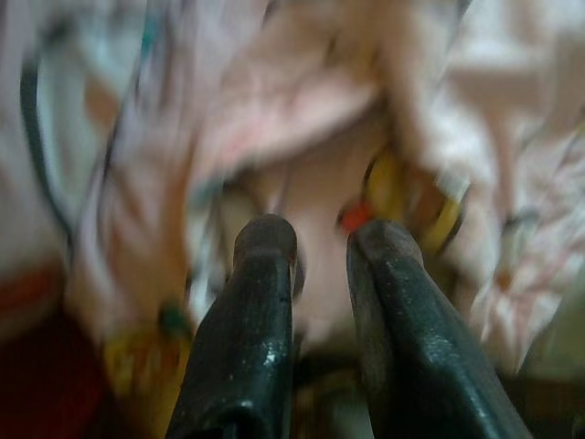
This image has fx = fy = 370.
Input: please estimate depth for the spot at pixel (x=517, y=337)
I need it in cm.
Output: 28.0 cm
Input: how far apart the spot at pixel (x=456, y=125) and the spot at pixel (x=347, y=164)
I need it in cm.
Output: 7.4 cm
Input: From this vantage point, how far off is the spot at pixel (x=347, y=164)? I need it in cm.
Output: 26.2 cm
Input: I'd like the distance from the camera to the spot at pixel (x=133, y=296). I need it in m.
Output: 0.267 m
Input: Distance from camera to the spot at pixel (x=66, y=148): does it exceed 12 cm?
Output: Yes
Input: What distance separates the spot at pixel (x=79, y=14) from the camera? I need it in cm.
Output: 23.4 cm
